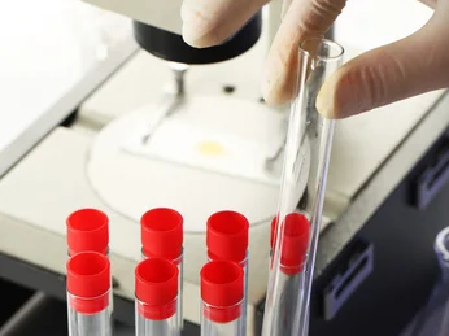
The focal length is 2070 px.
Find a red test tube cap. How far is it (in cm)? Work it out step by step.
Location: (222, 291)
Edges: (221, 261), (223, 322)
Apparent span = sqrt((223 - 221)^2 + (322 - 261)^2) = 61 px
Physical span: about 2.2 cm
Depth = focal length * physical span / apparent span = 2070 * 2.2 / 61 = 74.7 cm
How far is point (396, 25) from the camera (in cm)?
111.4
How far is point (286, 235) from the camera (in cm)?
75.3
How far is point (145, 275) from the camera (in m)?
0.750
